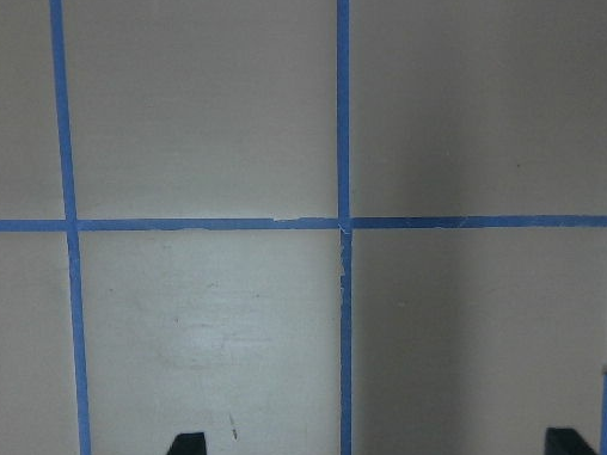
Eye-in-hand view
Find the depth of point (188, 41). 477 millimetres from the camera.
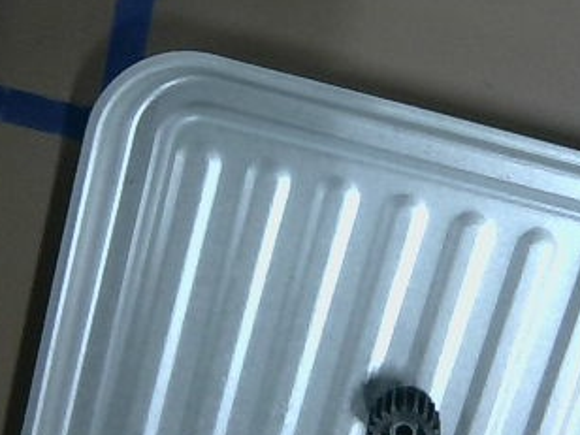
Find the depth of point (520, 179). 245 millimetres from the camera.
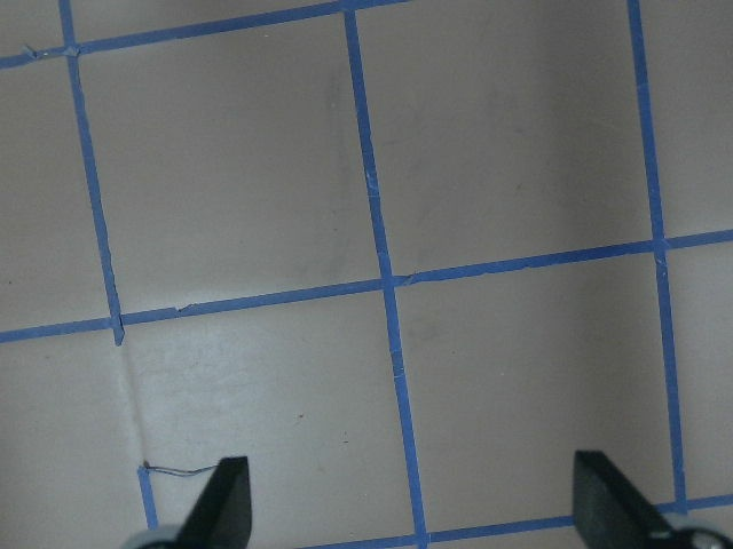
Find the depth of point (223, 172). 467 millimetres from the camera.
